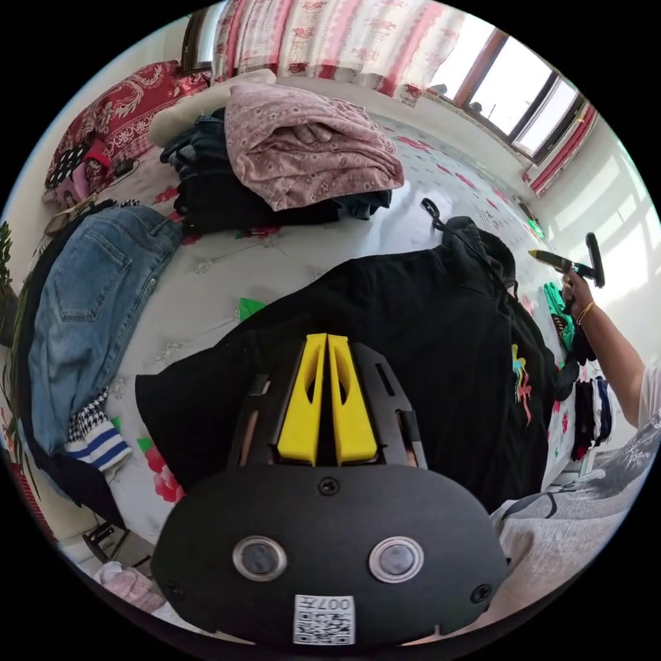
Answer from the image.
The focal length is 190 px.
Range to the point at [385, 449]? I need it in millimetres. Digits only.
61

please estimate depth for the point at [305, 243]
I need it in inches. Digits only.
11.9

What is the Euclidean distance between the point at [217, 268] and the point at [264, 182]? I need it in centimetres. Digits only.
14.8

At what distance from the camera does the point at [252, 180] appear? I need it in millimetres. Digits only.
171

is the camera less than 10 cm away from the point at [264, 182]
no

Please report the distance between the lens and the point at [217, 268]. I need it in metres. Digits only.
0.258

